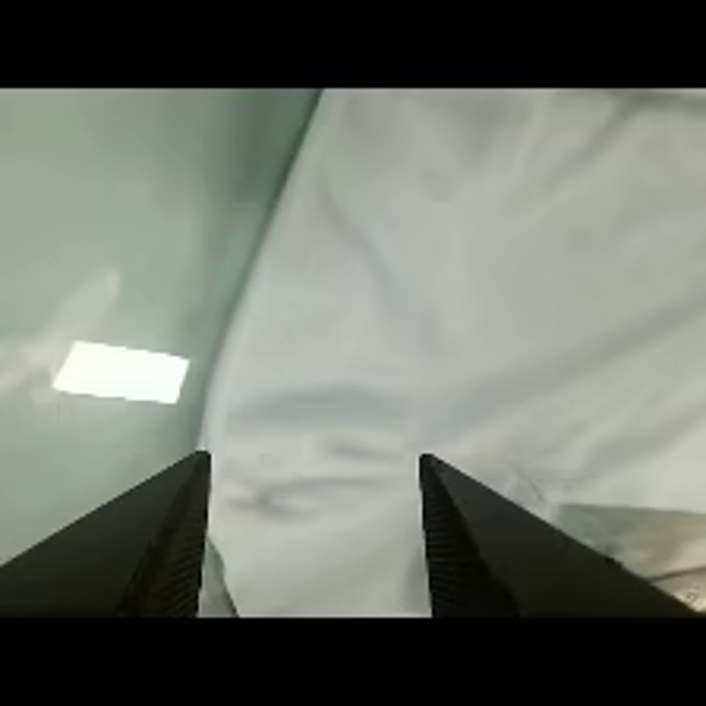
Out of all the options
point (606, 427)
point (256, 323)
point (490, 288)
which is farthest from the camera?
point (606, 427)

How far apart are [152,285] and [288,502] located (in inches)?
4.96

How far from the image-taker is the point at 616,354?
14.92 inches

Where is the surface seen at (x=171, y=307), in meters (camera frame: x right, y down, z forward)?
(-0.046, -0.017, 0.223)

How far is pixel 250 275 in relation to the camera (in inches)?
9.13

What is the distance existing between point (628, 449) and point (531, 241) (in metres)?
0.22

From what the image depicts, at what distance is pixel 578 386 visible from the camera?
14.92 inches

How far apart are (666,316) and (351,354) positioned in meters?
0.20

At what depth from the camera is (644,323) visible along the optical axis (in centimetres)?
37.5

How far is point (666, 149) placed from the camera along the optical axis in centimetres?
30.2

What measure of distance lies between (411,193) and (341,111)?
4.1cm

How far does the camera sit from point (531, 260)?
0.979 ft

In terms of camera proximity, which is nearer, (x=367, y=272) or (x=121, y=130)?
(x=121, y=130)

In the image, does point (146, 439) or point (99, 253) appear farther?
point (146, 439)

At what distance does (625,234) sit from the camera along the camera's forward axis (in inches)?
12.66

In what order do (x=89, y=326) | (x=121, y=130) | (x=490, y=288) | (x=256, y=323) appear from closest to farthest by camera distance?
(x=121, y=130)
(x=89, y=326)
(x=256, y=323)
(x=490, y=288)

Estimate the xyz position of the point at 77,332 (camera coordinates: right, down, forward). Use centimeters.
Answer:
(-7.0, -0.9, 21.2)

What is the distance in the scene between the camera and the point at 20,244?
0.622 feet

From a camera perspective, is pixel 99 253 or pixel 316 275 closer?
pixel 99 253

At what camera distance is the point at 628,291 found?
1.146 feet

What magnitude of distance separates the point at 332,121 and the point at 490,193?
7.5 centimetres

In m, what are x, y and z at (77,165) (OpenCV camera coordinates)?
(-0.062, -0.049, 0.186)

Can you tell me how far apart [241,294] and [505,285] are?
11.7 cm
